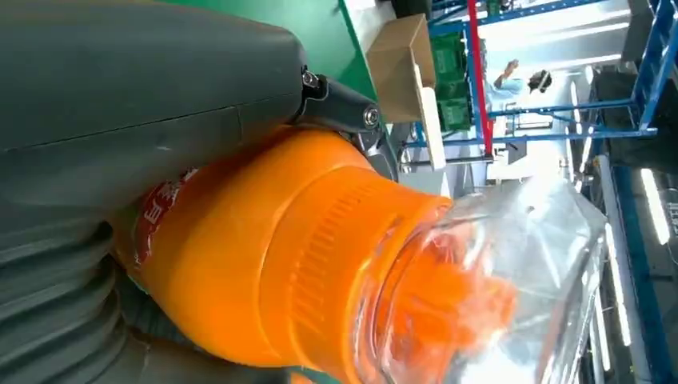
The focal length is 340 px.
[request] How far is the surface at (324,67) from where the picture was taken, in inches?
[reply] 26.1
